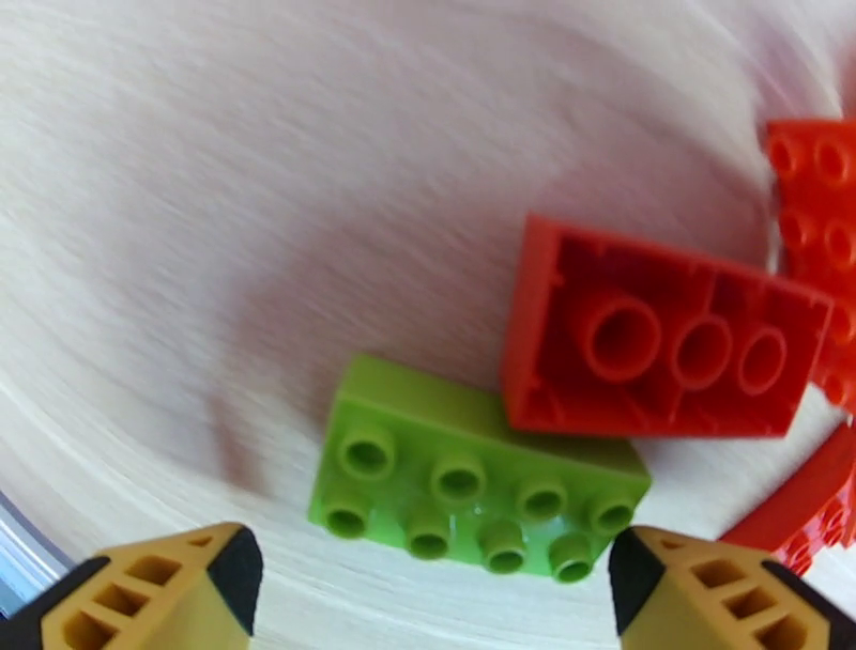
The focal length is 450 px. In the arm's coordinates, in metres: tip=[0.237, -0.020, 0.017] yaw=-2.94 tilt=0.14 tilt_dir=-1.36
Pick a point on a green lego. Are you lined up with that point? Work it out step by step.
Green lego: pixel (475, 485)
Going straight down, the gripper lands at: (442, 554)
Gap right in the picture ≈ 0.005 m
Gap up in the picture ≈ 0.025 m
Picture right, in the arm's axes = (cos(yaw), sin(yaw)) = (cos(-2.94), sin(-2.94)) = (-0.980, -0.200)
Picture up, in the arm's axes = (-sin(yaw), cos(yaw)) = (0.200, -0.980)
Move = gap right × picture right + gap up × picture up = 0.005 × (-0.980, -0.200) + 0.025 × (0.200, -0.980) = (0.000, -0.026) m
Goal = tip + move = (0.237, -0.020) + (0.000, -0.026) = (0.237, -0.046) m
Length of the move = √(0.000² + (-0.026)²) = 0.026 m
Lined up (within 0.02 m)? 0.026 ≥ 0.02, so no
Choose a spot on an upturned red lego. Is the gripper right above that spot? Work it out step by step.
Upturned red lego: pixel (661, 334)
Going straight down, the gripper lands at: (442, 554)
Gap right in the picture ≈ 0.034 m
Gap up in the picture ≈ 0.053 m
Picture right, in the arm's axes = (cos(yaw), sin(yaw)) = (cos(-2.94), sin(-2.94)) = (-0.980, -0.200)
Picture up, in the arm's axes = (-sin(yaw), cos(yaw)) = (0.200, -0.980)
Move = gap right × picture right + gap up × picture up = 0.034 × (-0.980, -0.200) + 0.053 × (0.200, -0.980) = (-0.023, -0.059) m
Goal = tip + move = (0.237, -0.020) + (-0.023, -0.059) = (0.214, -0.079) m
Length of the move = √((-0.023)² + (-0.059)²) = 0.063 m
Lined up (within 0.02 m)? 0.063 ≥ 0.02, so no
